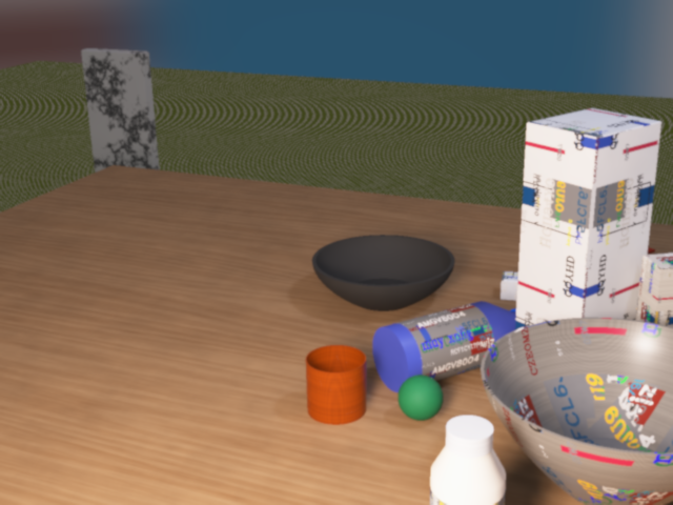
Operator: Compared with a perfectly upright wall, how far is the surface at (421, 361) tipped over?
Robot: 14 deg.
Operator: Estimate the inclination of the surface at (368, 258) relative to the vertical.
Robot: 43 deg.
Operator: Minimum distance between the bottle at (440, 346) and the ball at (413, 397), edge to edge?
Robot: 0.7cm.
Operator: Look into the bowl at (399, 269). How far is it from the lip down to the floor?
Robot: 4.1cm.
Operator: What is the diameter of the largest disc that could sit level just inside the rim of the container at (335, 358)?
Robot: 5.1cm.
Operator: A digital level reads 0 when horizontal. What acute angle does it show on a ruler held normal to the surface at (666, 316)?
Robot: 0 deg.
